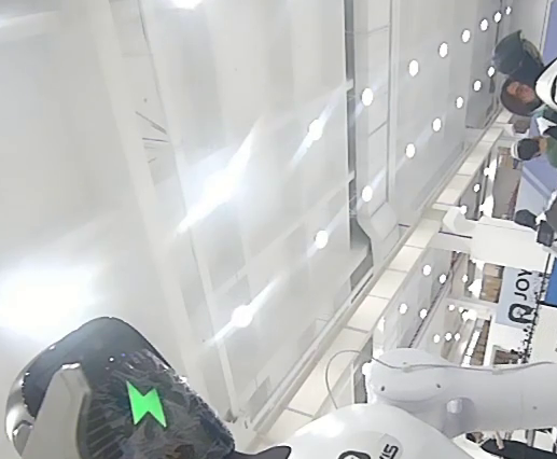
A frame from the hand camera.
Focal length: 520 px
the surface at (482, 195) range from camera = 7.31 metres
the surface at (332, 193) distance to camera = 6.24 metres
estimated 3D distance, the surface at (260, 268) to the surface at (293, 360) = 1.23 metres
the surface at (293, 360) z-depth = 5.87 metres
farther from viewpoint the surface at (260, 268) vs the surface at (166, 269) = the surface at (260, 268)
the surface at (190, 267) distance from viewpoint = 4.78 metres
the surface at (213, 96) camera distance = 4.94 metres
